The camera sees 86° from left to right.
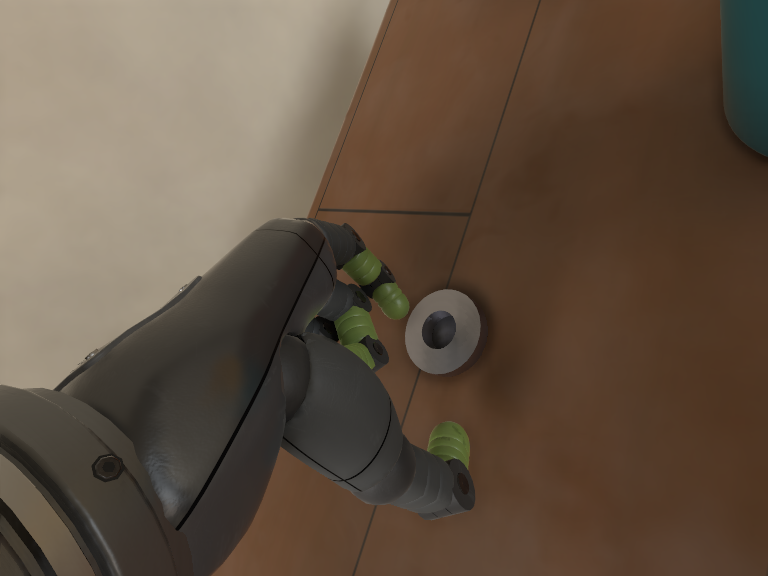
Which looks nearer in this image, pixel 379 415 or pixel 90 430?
pixel 90 430

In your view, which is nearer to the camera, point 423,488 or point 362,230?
point 423,488

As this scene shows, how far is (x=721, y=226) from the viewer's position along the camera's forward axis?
0.15 meters

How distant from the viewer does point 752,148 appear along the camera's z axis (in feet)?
0.50

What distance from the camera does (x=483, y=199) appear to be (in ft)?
0.75

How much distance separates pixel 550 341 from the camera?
7.11 inches

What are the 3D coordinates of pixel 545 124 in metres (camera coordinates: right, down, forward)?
(0.086, -0.087, 0.219)

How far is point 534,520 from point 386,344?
112mm

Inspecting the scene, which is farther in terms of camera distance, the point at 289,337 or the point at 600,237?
the point at 600,237

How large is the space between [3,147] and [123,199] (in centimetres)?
9.5

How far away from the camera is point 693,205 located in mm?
163

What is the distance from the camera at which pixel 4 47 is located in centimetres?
34.1

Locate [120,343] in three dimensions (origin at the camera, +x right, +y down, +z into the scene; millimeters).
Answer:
(-52, 11, 81)

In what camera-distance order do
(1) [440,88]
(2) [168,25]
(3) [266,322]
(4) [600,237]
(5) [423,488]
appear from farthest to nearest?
1. (2) [168,25]
2. (1) [440,88]
3. (4) [600,237]
4. (5) [423,488]
5. (3) [266,322]

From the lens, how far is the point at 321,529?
8.84 inches

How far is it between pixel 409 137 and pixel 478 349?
0.16m

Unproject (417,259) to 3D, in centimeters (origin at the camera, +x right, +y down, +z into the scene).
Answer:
(2.0, -1.7, 24.4)

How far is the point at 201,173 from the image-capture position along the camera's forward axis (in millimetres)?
469

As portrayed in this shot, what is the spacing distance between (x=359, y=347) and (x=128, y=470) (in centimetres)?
10.4

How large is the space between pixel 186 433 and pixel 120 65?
46.5cm

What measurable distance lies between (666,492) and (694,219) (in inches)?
4.02

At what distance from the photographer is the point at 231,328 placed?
0.284 ft

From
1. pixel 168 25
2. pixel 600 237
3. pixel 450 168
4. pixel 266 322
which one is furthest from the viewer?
pixel 168 25
